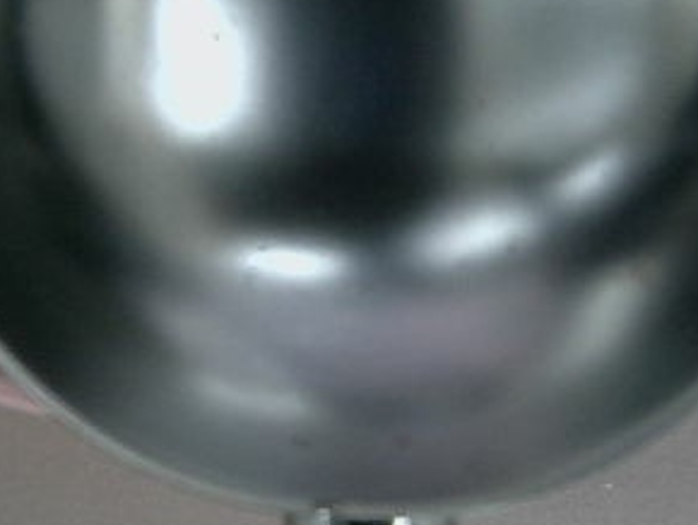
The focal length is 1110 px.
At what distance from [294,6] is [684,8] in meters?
0.04

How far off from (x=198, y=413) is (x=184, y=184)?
24 millimetres

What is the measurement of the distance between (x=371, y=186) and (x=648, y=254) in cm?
3.1

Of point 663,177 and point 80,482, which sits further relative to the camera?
point 80,482

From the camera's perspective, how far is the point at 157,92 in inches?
4.60

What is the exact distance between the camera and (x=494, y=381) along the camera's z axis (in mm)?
121

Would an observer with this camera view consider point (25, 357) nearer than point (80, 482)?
Yes

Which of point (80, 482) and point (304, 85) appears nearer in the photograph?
point (304, 85)

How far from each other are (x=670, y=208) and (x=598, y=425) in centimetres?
2.5

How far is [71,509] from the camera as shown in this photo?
0.23m

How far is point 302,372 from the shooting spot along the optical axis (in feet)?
0.39

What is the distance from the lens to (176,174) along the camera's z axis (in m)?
0.12

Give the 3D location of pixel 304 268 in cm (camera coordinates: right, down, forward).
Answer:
(-0.5, 0.1, 11.9)

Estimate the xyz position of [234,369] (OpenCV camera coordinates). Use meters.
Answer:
(-0.012, 0.012, 0.119)

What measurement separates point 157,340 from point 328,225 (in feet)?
0.07

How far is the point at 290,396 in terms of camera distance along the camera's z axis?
11.8 cm

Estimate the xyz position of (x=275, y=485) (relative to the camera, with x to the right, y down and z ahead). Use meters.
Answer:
(-0.007, 0.022, 0.110)

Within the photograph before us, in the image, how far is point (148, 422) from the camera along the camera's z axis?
0.378 ft

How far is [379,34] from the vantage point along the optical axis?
119mm

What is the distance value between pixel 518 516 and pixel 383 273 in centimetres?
12.9

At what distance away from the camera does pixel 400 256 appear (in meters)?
0.12
